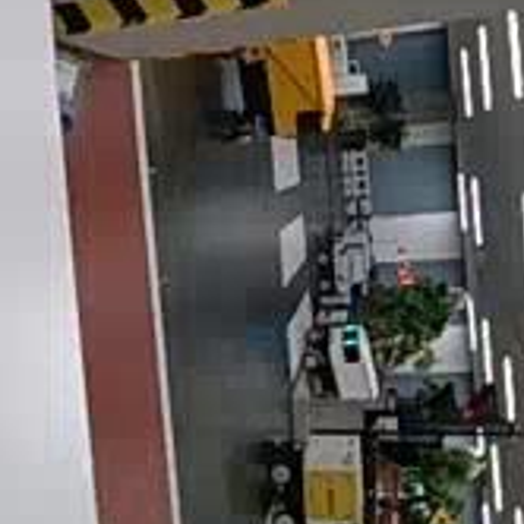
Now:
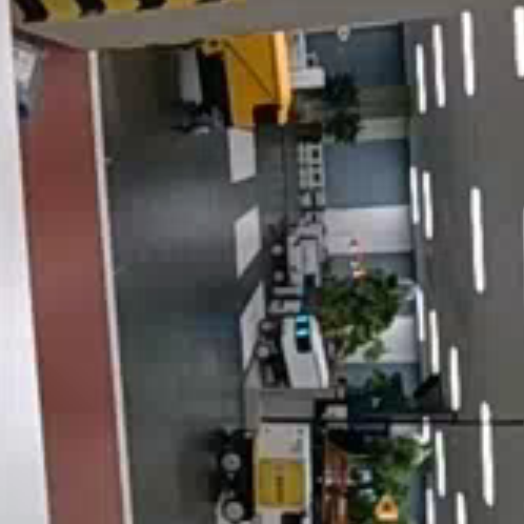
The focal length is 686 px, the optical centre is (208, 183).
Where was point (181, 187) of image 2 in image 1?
[225, 197]
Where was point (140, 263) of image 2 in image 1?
[186, 275]
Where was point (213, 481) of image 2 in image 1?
[262, 493]
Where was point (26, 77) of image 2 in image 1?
[69, 88]
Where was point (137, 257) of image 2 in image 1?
[183, 269]
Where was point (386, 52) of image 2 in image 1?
[430, 57]
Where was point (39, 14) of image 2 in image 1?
[81, 25]
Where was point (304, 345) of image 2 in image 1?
[352, 355]
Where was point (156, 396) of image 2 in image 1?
[203, 406]
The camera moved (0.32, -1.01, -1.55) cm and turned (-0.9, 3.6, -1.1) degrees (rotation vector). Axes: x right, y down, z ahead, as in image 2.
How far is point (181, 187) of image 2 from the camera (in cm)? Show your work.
Match in image 1: (225, 197)
Lens distortion: small
Corrected for the turn = (225, 197) rotated by (0.9, -3.6, 1.1) degrees = (182, 186)
Shift in x = 182 − 181 = 1 px, too small to triangulate
Depth ≈ 478.5 cm
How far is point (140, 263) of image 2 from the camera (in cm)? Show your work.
Match in image 1: (186, 275)
Lens distortion: small
Corrected for the turn = (186, 275) rotated by (0.9, -3.6, 1.1) degrees = (141, 264)
Shift in x = 141 − 140 = 1 px, too small to triangulate
Depth ≈ 380.0 cm
